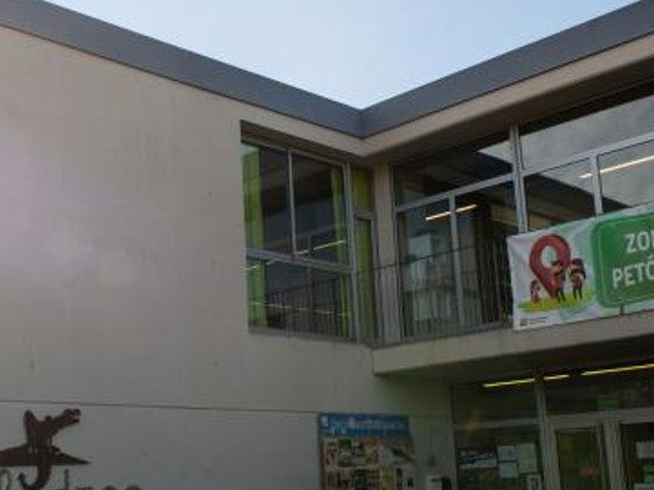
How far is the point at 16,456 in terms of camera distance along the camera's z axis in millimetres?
9111

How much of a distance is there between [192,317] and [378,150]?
3752 millimetres

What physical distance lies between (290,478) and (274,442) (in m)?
0.42

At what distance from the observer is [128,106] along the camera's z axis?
1091cm

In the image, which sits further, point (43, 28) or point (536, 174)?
point (536, 174)

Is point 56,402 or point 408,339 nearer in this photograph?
point 56,402

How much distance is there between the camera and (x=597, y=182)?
12.4m

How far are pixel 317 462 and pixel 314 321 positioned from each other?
1664 millimetres

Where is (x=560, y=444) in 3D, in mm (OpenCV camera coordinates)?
(2614, 2253, 12990)

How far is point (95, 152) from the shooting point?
34.4ft

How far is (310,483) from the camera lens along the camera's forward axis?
11804 millimetres

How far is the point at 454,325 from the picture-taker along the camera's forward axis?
13.2 metres

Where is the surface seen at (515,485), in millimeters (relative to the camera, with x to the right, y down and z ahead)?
(2169, 2810, 13328)

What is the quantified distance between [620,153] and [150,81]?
505cm

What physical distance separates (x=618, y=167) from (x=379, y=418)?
381 centimetres

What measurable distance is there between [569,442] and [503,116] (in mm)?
3755

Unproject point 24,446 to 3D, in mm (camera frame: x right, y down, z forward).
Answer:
(-2548, 1708, 9187)

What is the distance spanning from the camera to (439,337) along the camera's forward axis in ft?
41.1

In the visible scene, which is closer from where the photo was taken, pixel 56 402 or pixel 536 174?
pixel 56 402

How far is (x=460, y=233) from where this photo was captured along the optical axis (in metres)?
13.5

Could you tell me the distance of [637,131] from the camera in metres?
12.2
